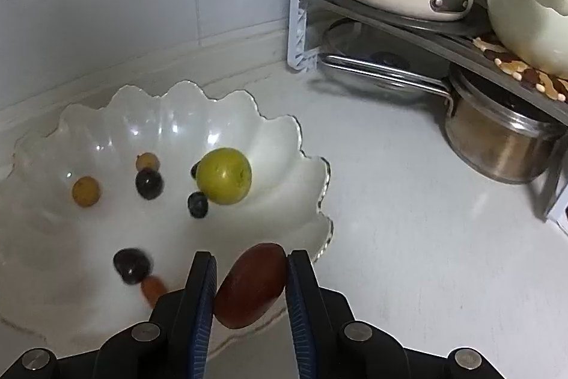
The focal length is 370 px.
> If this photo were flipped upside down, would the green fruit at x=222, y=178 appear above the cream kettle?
yes
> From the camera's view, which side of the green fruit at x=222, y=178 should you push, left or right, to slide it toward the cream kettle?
left
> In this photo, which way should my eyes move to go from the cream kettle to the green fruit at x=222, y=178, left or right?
left
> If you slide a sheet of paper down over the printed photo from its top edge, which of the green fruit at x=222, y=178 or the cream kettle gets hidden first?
the cream kettle
